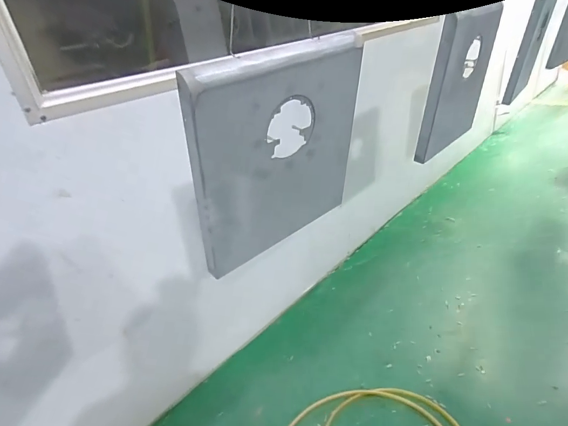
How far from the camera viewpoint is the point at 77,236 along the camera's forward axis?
94.6 cm

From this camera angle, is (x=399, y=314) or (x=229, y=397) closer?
(x=229, y=397)

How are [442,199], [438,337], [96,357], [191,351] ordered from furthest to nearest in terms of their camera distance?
[442,199]
[438,337]
[191,351]
[96,357]

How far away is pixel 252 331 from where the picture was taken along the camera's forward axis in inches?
55.57

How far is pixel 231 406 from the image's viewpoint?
1.259 metres

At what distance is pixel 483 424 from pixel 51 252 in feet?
4.149

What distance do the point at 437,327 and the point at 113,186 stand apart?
1.245 metres

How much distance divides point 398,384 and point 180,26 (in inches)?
82.34

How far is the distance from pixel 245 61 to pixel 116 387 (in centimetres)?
100.4

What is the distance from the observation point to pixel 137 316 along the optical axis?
1.088 metres

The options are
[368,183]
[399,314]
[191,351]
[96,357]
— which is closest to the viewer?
[96,357]

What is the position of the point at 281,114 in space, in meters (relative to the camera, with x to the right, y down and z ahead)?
(-0.002, -0.145, 0.545)

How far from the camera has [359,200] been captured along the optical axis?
1783 mm

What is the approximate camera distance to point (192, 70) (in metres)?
0.433

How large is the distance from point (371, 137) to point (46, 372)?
1.450 m

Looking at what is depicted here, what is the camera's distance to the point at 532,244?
1756 millimetres

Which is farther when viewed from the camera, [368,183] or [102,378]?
[368,183]

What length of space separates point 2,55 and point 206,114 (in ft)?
1.640

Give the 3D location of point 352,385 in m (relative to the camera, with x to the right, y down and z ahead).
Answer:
(0.236, 0.588, 1.252)

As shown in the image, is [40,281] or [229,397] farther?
[229,397]

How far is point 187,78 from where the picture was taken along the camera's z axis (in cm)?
42.6

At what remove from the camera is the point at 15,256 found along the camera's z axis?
2.780ft

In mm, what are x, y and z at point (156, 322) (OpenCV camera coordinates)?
(-380, 329, 1126)
